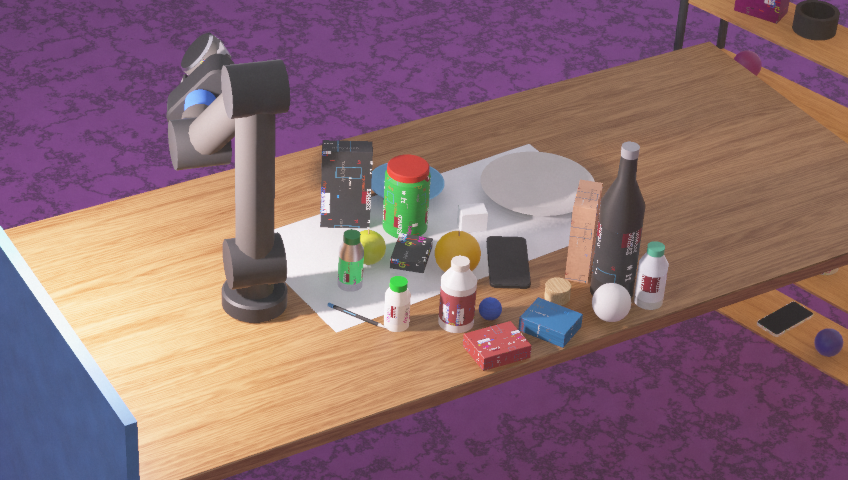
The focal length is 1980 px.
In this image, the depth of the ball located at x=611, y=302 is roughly 3.35 meters.
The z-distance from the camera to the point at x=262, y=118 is 3.12 meters.
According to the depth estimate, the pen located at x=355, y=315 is 3.36 meters from the camera.
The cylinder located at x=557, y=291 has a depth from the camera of 3.40 meters.
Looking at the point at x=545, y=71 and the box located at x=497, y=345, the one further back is the point at x=545, y=71.
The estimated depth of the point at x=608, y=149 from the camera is 3.84 meters.
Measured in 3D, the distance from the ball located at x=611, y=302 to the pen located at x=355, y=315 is 0.43 meters.
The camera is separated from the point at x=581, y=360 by 4.58 meters.
